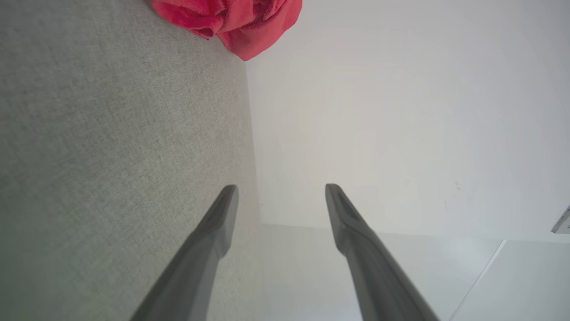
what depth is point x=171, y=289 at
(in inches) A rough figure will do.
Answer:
2 in
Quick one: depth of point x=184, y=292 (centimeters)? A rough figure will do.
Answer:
5 cm
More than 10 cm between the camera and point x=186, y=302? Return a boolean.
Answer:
false
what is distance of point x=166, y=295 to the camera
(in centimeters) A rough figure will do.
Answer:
5 cm
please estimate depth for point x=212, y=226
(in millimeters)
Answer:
77 mm
